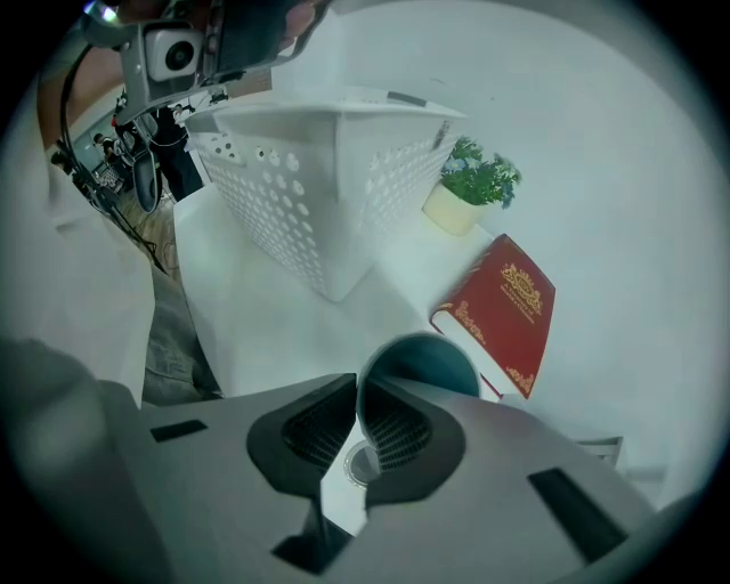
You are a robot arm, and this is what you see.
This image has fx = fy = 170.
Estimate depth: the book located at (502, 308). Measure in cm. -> Estimated at 20.5 cm.
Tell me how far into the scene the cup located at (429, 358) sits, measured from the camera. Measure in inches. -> The depth is 4.4 in.
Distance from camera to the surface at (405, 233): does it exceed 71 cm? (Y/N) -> N
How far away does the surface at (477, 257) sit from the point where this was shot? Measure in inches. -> About 12.8 in from the camera.
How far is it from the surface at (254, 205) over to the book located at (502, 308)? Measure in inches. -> Roughly 13.0 in in a straight line.
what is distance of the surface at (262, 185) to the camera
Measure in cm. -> That's 10.5 cm.
